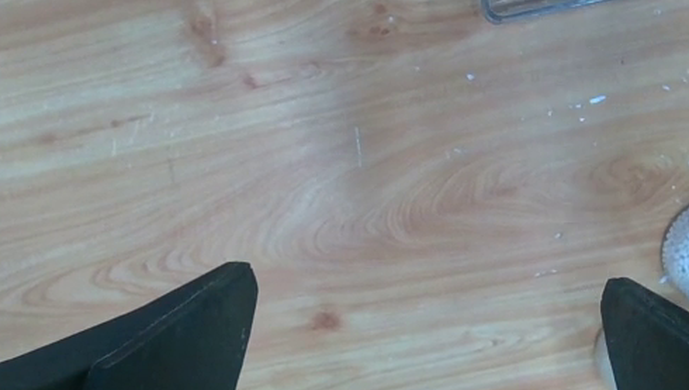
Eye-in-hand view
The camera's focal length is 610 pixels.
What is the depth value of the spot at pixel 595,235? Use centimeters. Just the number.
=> 33.3
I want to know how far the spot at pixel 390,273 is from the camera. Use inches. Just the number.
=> 13.8
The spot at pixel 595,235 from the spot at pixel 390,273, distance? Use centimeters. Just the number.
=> 12.0
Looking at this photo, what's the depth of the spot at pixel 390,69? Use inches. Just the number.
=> 12.7
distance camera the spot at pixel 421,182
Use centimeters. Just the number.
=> 33.5
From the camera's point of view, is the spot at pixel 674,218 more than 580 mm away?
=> No
